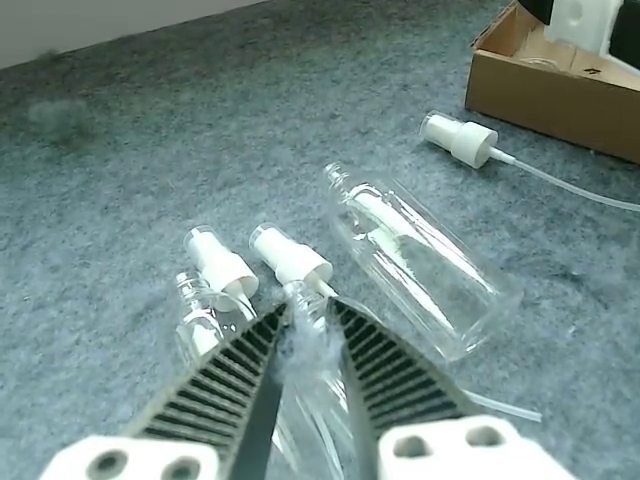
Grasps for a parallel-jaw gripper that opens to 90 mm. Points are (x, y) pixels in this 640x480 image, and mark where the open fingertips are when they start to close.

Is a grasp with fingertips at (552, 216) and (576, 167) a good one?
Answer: No

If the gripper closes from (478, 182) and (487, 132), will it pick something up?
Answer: Yes

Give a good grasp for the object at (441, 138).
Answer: [[473, 185], [511, 145]]

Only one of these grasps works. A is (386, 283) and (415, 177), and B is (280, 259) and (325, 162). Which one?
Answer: A

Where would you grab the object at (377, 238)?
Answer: [[376, 263], [397, 188]]

